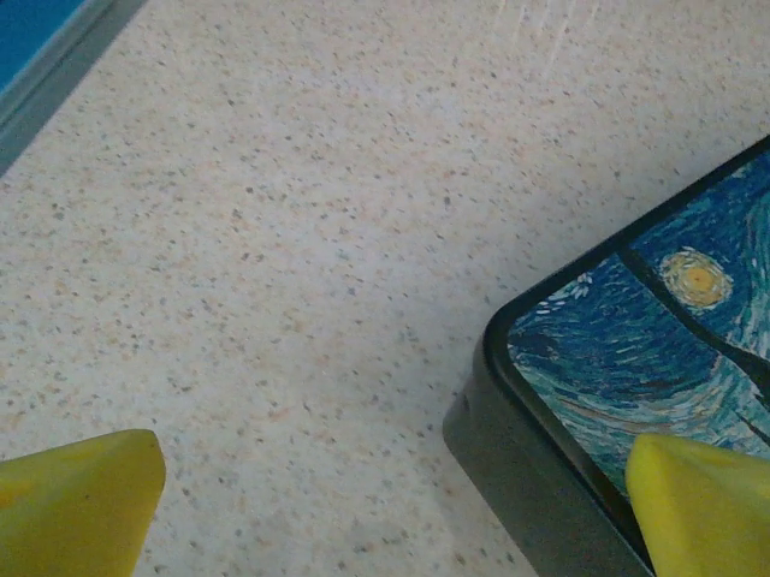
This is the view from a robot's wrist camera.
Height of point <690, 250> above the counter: 7.8 centimeters
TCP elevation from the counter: 8.6 centimeters
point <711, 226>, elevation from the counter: 7.8 centimeters
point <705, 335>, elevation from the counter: 7.7 centimeters
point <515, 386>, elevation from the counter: 7.8 centimeters
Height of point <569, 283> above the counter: 7.9 centimeters
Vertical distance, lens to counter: 18.4 centimeters
